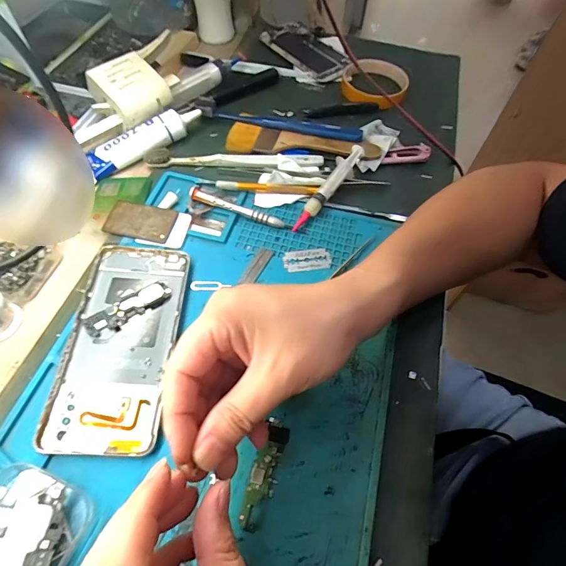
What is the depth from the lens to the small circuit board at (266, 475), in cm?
23.8
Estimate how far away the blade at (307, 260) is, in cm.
32.7
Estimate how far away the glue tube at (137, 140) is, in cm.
38.5
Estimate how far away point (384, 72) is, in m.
0.45
